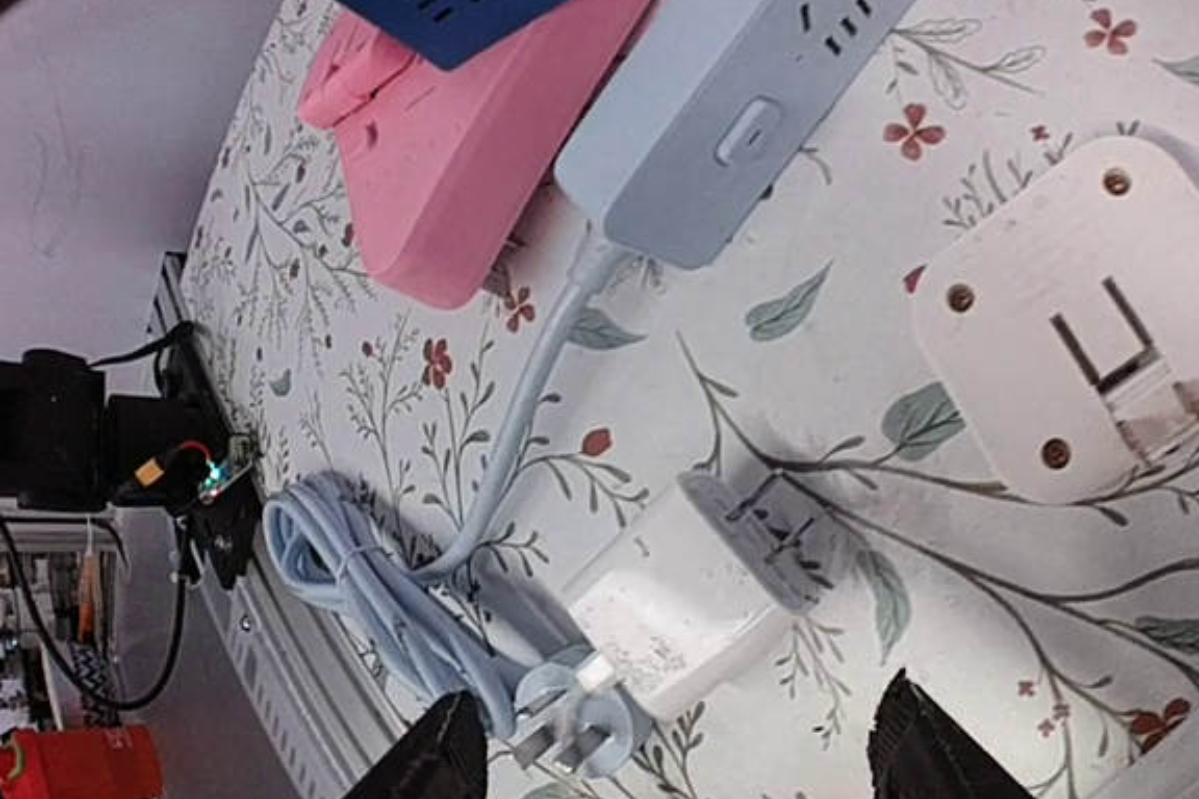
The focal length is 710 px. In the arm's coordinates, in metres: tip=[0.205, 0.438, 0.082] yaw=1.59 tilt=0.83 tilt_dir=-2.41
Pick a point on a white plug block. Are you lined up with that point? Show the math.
White plug block: at (700, 589)
Where the gripper would land if lowered straight down: (860, 626)
Offset right in the picture ~ -0.023 m
Offset up in the picture ~ 0.012 m
Picture right, in the arm's axes = (cos(yaw), sin(yaw)) = (cos(1.59), sin(1.59)) = (-0.019, 1.000)
Picture up, in the arm's axes = (-sin(yaw), cos(yaw)) = (-1.000, -0.019)
Move = offset right * picture right + offset up * picture up = -0.023 * (-0.019, 1.000) + 0.012 * (-1.000, -0.019) = (-0.012, -0.023) m
New position = tip + move = (0.205, 0.438) + (-0.012, -0.023) = (0.193, 0.415) m
Distance to move = sqrt((-0.012)**2 + (-0.023)**2) = 0.026 m
Lined up (within 0.02 m)? 0.026 >= 0.02, so no
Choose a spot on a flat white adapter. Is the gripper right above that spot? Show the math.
Flat white adapter: at (1093, 340)
Where the gripper would land if lowered straight down: (860, 626)
Offset right in the picture ~ 0.056 m
Offset up in the picture ~ 0.058 m
Picture right, in the arm's axes = (cos(yaw), sin(yaw)) = (cos(1.59), sin(1.59)) = (-0.019, 1.000)
Picture up, in the arm's axes = (-sin(yaw), cos(yaw)) = (-1.000, -0.019)
Move = offset right * picture right + offset up * picture up = 0.056 * (-0.019, 1.000) + 0.058 * (-1.000, -0.019) = (-0.059, 0.055) m
New position = tip + move = (0.205, 0.438) + (-0.059, 0.055) = (0.146, 0.493) m
Distance to move = sqrt((-0.059)**2 + 0.055**2) = 0.081 m
Lined up (within 0.02 m)? 0.081 >= 0.02, so no
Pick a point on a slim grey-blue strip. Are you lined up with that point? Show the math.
Slim grey-blue strip: at (771, 57)
Where the gripper would land if lowered straight down: (860, 626)
Offset right in the picture ~ 0.000 m
Offset up in the picture ~ 0.125 m
Picture right, in the arm's axes = (cos(yaw), sin(yaw)) = (cos(1.59), sin(1.59)) = (-0.019, 1.000)
Picture up, in the arm's axes = (-sin(yaw), cos(yaw)) = (-1.000, -0.019)
Move = offset right * picture right + offset up * picture up = 0.000 * (-0.019, 1.000) + 0.125 * (-1.000, -0.019) = (-0.125, -0.002) m
New position = tip + move = (0.205, 0.438) + (-0.125, -0.002) = (0.080, 0.436) m
Distance to move = sqrt((-0.125)**2 + (-0.002)**2) = 0.125 m
Lined up (within 0.02 m)? 0.125 >= 0.02, so no
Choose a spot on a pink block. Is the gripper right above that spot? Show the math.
Pink block: at (471, 130)
Where the gripper would land if lowered straight down: (860, 626)
Offset right in the picture ~ -0.083 m
Offset up in the picture ~ 0.130 m
Picture right, in the arm's axes = (cos(yaw), sin(yaw)) = (cos(1.59), sin(1.59)) = (-0.019, 1.000)
Picture up, in the arm's axes = (-sin(yaw), cos(yaw)) = (-1.000, -0.019)
Move = offset right * picture right + offset up * picture up = -0.083 * (-0.019, 1.000) + 0.130 * (-1.000, -0.019) = (-0.128, -0.085) m
New position = tip + move = (0.205, 0.438) + (-0.128, -0.085) = (0.077, 0.353) m
Distance to move = sqrt((-0.128)**2 + (-0.085)**2) = 0.154 m
Lined up (within 0.02 m)? 0.154 >= 0.02, so no
